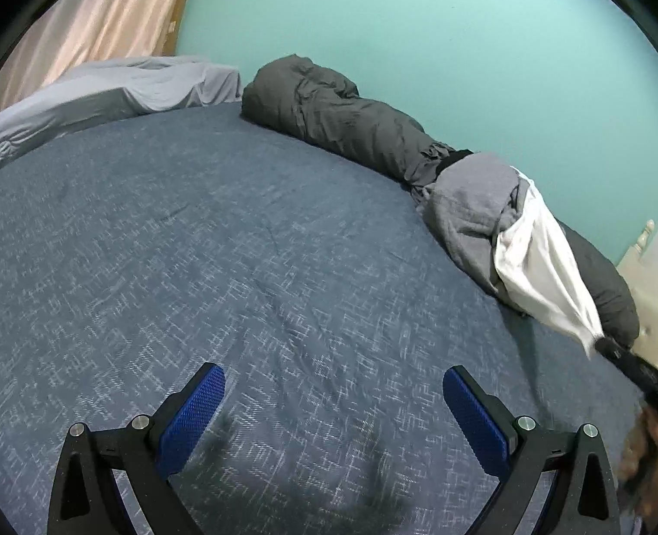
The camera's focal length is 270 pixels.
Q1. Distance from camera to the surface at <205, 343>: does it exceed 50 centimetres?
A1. no

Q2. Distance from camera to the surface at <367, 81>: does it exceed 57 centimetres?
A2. yes

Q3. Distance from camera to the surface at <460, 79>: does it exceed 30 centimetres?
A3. yes

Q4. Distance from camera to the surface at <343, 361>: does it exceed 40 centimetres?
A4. no

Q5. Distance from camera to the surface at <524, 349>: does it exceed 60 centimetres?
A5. no

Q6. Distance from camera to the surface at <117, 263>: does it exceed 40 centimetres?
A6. no

